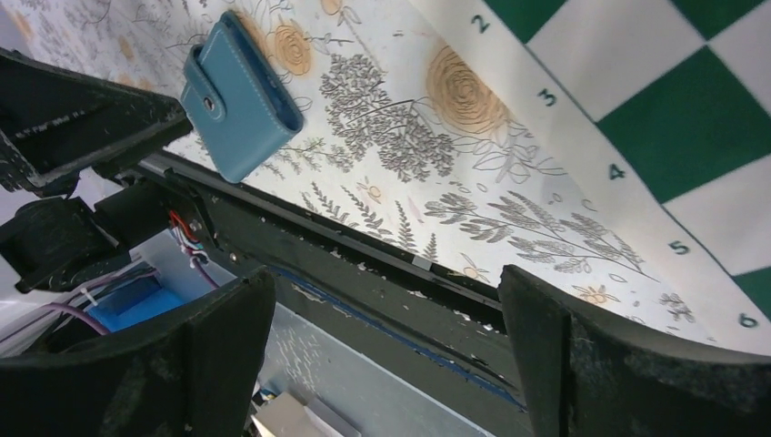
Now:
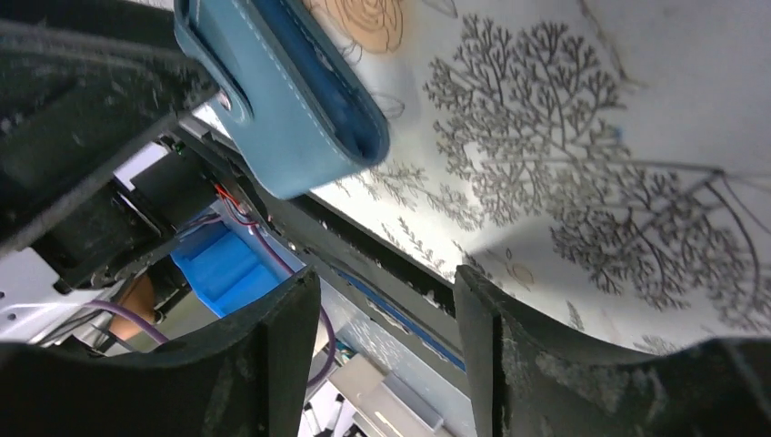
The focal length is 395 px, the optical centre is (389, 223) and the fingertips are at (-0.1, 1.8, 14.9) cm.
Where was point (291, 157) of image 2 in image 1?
[245, 143]
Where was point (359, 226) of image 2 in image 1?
[288, 209]
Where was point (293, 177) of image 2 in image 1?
[245, 157]
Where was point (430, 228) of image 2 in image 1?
[329, 181]
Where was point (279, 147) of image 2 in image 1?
[239, 137]
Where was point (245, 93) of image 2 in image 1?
[223, 100]
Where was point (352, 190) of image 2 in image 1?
[284, 172]
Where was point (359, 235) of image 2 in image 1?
[285, 221]
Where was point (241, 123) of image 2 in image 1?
[218, 119]
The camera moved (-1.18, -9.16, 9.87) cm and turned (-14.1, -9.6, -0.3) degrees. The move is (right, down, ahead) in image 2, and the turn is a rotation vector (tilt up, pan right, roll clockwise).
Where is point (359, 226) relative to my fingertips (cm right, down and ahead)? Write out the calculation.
Match in image 1: (288, 209)
Lens distortion: small
Corrected for the turn = (288, 209) rotated by (14.1, 9.6, 0.3) degrees = (354, 110)
Disparity in y = 110 - 226 = -116 px
Pixels from centre = 110 - 223 = -113 px
Depth = (focal length · move down - pixels from centre · move ahead) / disparity = (395 · (-9.16) - (-113) · 9.87) / (-116) = (-3618.2 - (-1115.31)) / (-116) = -2502.89 / (-116) = 21.6 cm
Right of the camera = (x - centre x) · depth / focal length = (359 - 389) · 21.6 / 395 = -1.6 cm
Down from the camera = (y - centre y) · depth / focal length = (226 - 223) · 21.6 / 395 = 0.2 cm
From the fingertips = (right, down, depth) - fingertips = (-1.6, 0.2, 21.6) - (-0.1, 1.8, 14.9) = (-1.5, -1.6, 6.7) cm
Between the fingers? no
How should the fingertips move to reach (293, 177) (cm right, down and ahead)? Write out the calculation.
Match in image 1: (245, 157)
Lens distortion: small
Corrected for the turn = (245, 157) rotated by (14.1, 9.6, 0.3) degrees = (310, 56)
Disparity in y = 56 - 177 = -121 px
Pixels from centre = 56 - 223 = -167 px
Depth = (focal length · move down - pixels from centre · move ahead) / disparity = (395 · (-9.16) - (-167) · 9.87) / (-121) = (-3618.2 - (-1648.29)) / (-121) = -1969.91 / (-121) = 16.3 cm
Right of the camera = (x - centre x) · depth / focal length = (293 - 389) · 16.3 / 395 = -4.0 cm
Down from the camera = (y - centre y) · depth / focal length = (177 - 223) · 16.3 / 395 = -1.9 cm
From the fingertips = (right, down, depth) - fingertips = (-4.0, -1.9, 16.3) - (-0.1, 1.8, 14.9) = (-3.9, -3.7, 1.4) cm
Between the fingers? no
